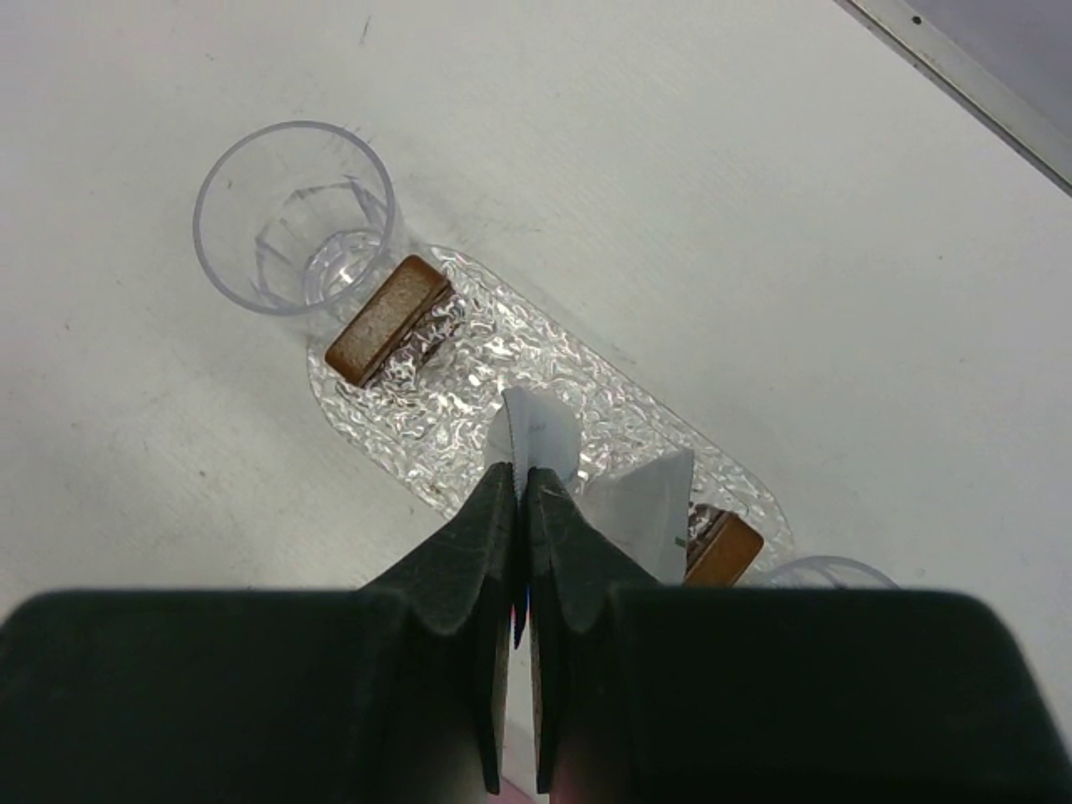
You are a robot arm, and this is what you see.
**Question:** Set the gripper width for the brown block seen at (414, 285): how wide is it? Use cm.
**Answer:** 2.0 cm

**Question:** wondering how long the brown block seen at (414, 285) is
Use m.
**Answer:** 0.058 m

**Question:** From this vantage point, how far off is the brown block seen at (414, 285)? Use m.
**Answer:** 0.275 m

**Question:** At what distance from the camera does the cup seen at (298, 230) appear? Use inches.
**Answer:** 13.0 in

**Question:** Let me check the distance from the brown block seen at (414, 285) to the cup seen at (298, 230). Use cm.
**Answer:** 9.5 cm

